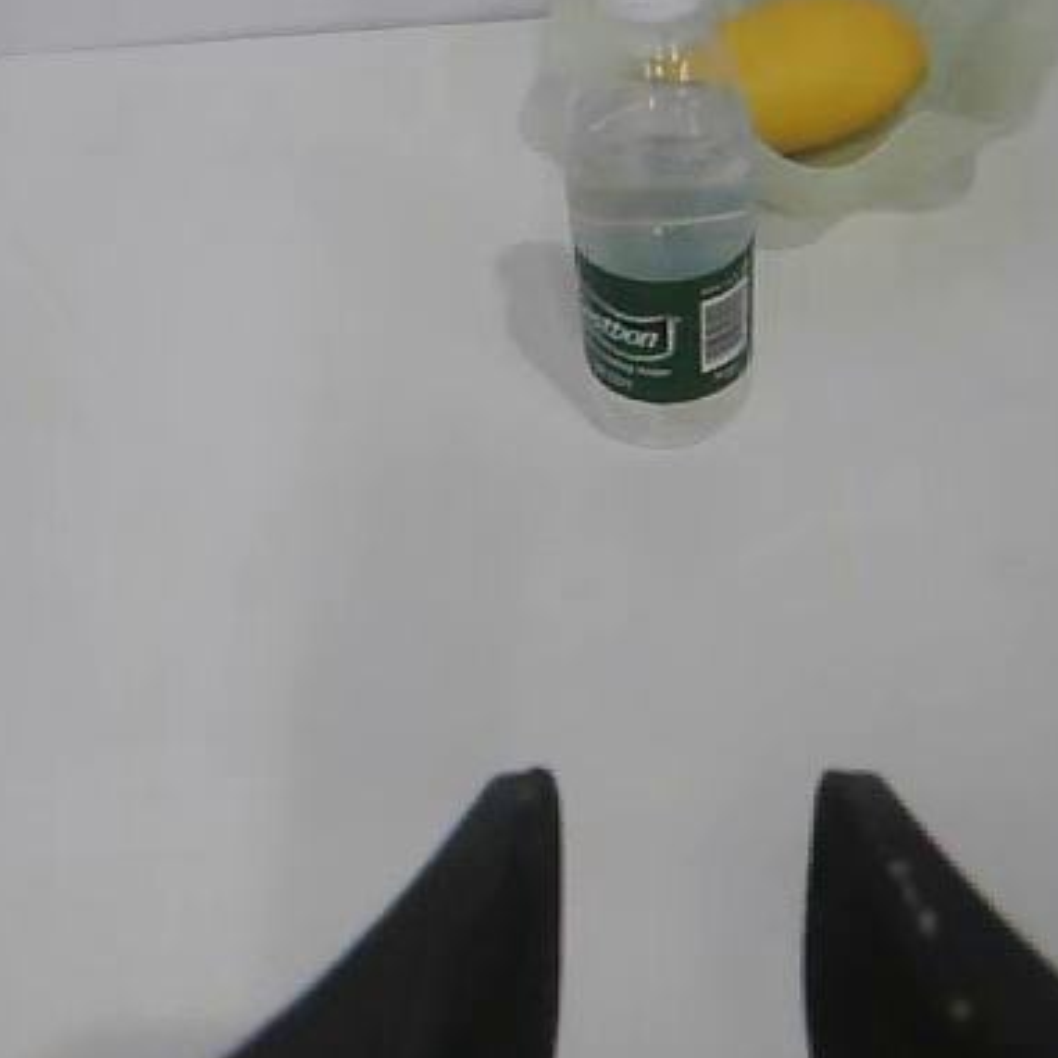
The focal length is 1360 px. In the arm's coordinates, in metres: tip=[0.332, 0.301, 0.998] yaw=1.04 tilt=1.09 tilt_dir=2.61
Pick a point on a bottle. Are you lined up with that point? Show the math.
Bottle: pixel (667, 220)
Where the gripper would land if lowered vertically: below the image
Error right in the image ≈ 0.001 m
Error up in the image ≈ 0.271 m
Image right, in the arm's axes = (cos(yaw), sin(yaw)) = (cos(1.04), sin(1.04)) = (0.506, 0.862)
Image up, in the arm's axes = (-sin(yaw), cos(yaw)) = (-0.862, 0.506)
Move = error right · image right + error up · image up = 0.001 · (0.506, 0.862) + 0.271 · (-0.862, 0.506) = (-0.233, 0.138) m
New position = tip + move = (0.332, 0.301) + (-0.233, 0.138) = (0.099, 0.439) m
Distance to move = √((-0.233)² + 0.138²) = 0.271 m
Lined up (within 0.02 m)? 0.271 ≥ 0.02, so no
